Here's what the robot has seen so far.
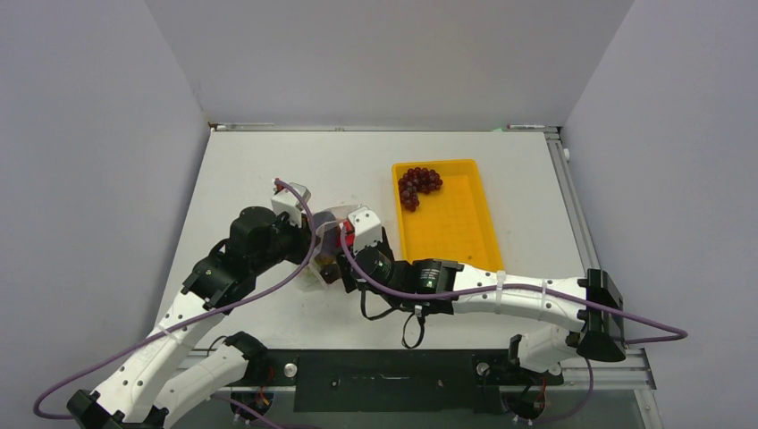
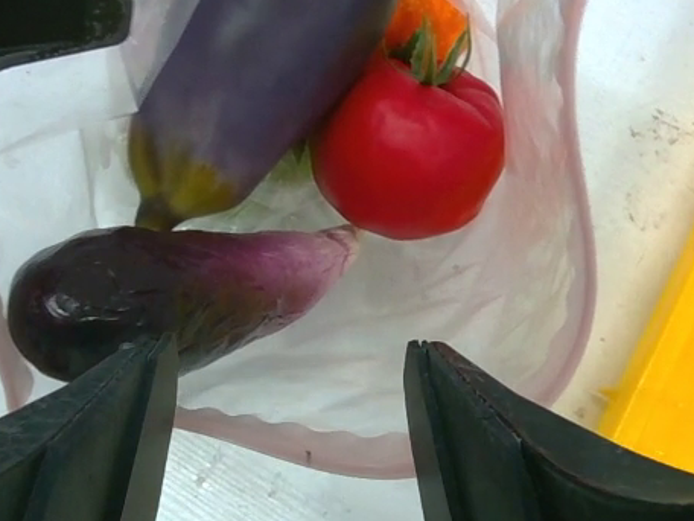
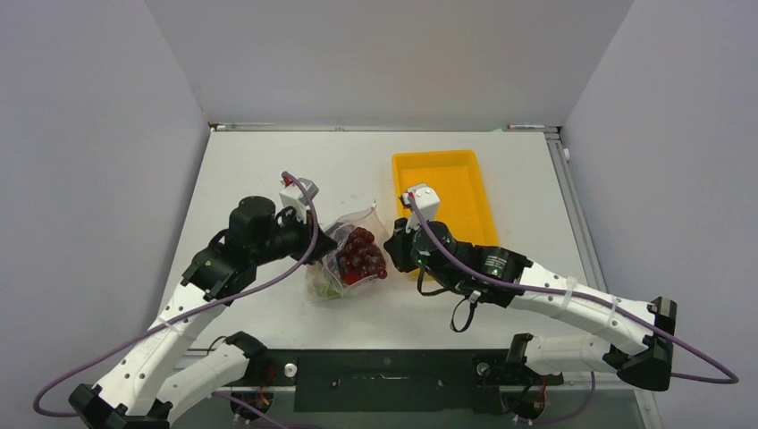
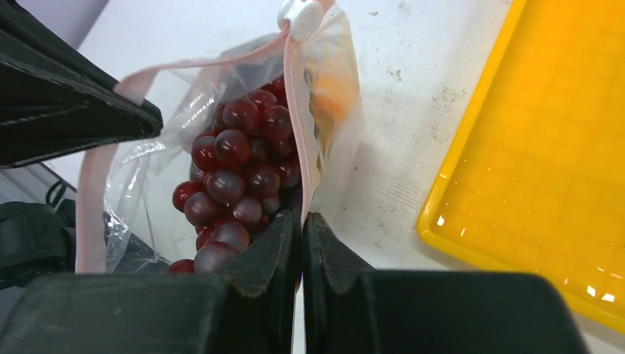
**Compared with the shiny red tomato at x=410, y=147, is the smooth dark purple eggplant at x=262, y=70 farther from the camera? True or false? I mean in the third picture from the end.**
False.

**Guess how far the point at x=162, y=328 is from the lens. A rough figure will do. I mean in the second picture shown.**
7 inches.

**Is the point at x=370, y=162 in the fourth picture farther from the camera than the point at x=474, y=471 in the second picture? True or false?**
True.

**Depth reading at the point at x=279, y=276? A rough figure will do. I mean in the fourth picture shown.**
3 inches.

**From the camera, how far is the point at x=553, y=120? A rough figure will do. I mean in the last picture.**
14 inches.

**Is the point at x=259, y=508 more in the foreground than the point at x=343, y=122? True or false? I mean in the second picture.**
False.

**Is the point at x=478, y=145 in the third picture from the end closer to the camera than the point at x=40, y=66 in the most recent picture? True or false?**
False.

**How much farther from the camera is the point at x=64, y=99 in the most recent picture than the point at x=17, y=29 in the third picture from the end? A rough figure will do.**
1 inch.

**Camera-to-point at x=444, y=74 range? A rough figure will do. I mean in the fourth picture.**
16 inches.

